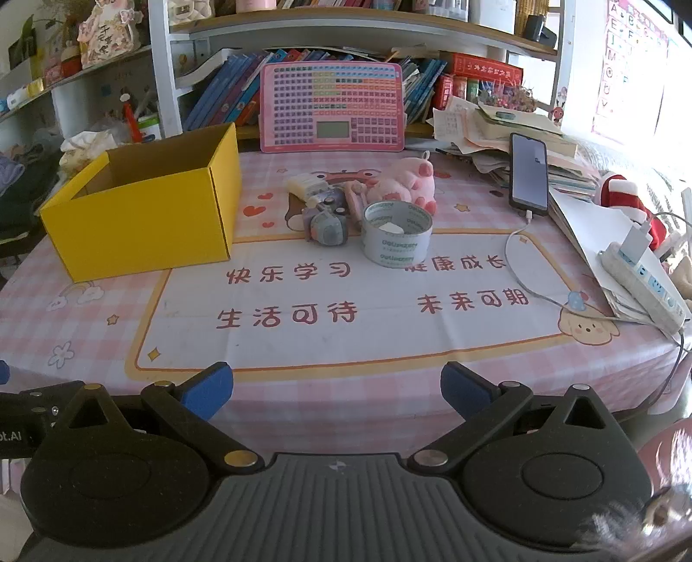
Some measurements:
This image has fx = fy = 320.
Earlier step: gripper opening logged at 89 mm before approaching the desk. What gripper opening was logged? The logged gripper opening was 89 mm.
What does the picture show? A robot gripper faces a cluttered desk with a patterned cloth, a box, plush toys, a roll of tape and a charging phone, with bookshelves behind.
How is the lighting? Bright and washed out at the right, dimmer at the left.
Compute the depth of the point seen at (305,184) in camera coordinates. 468 millimeters
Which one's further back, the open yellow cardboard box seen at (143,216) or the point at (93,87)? The point at (93,87)
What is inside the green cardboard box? The cardboard box is yellow, not green, and its contents can't be seen from here.
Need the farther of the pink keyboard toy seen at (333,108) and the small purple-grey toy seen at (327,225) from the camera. The pink keyboard toy
